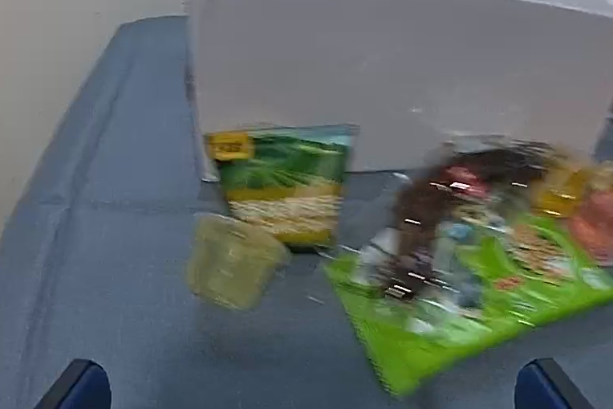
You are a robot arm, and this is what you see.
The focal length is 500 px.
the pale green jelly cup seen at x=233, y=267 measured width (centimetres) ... 4.0
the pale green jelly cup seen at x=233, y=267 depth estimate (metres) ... 0.217
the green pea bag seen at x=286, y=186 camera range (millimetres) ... 231
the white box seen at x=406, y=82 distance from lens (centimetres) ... 26.0
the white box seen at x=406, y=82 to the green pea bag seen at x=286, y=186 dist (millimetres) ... 92
